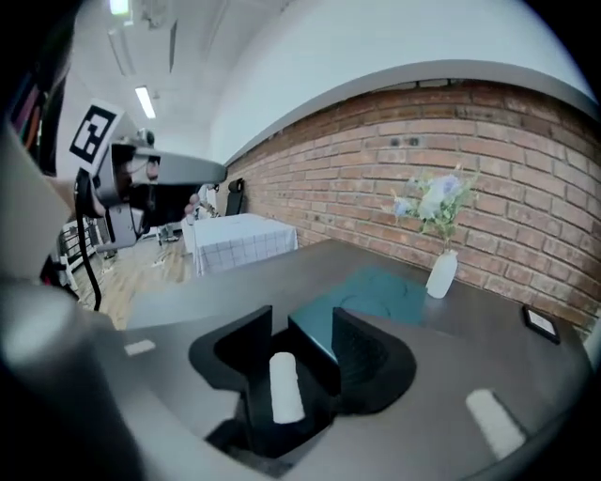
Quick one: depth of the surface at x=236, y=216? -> 50.8 inches, roughly.
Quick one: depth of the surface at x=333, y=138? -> 23.6 inches, roughly.
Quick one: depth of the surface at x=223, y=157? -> 65.7 inches, roughly.
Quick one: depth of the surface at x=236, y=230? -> 33.1 inches, roughly.
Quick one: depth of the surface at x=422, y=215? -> 10.4 inches, roughly.
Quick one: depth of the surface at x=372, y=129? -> 17.9 inches, roughly.
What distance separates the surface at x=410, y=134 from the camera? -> Depth: 14.1 inches.
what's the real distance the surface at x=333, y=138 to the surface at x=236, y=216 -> Straight line: 42.9 inches.
